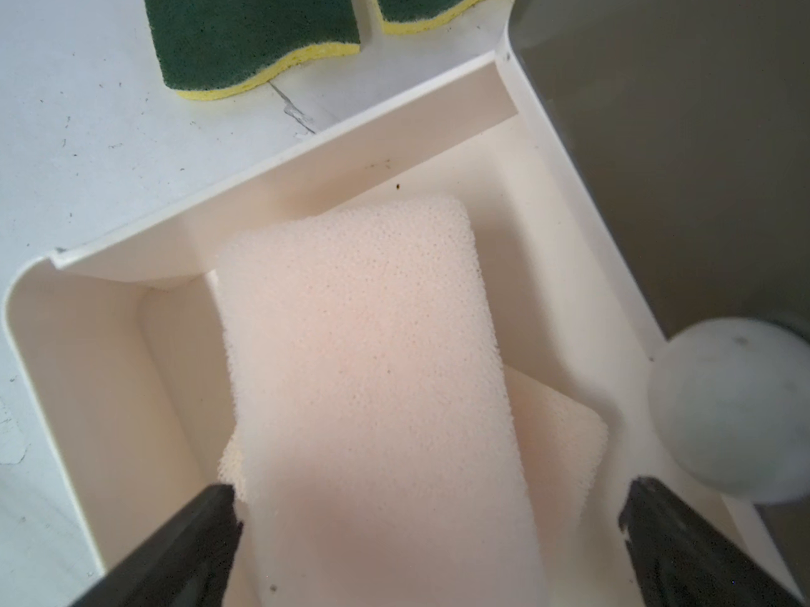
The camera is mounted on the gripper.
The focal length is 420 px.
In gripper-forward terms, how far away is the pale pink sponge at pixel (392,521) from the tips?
approximately 0.2 in
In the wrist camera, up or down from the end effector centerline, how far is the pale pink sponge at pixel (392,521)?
down by 0.5 in
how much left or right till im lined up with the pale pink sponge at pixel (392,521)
left by 0.4 in
